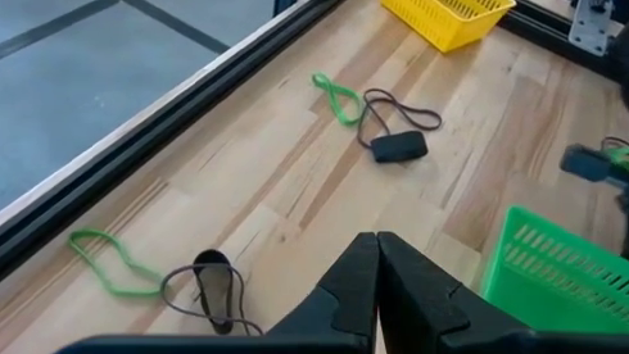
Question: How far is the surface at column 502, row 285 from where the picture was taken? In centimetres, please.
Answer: It's 32.2 cm away.

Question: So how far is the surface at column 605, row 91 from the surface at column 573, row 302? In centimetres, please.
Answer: ~34.0 cm

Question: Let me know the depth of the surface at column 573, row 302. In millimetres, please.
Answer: The camera is 319 mm from the surface at column 573, row 302.

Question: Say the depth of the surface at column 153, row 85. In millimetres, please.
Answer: It's about 1630 mm away.

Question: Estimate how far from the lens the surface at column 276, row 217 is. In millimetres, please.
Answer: Around 335 mm.

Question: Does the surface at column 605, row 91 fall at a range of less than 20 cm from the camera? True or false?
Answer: False.

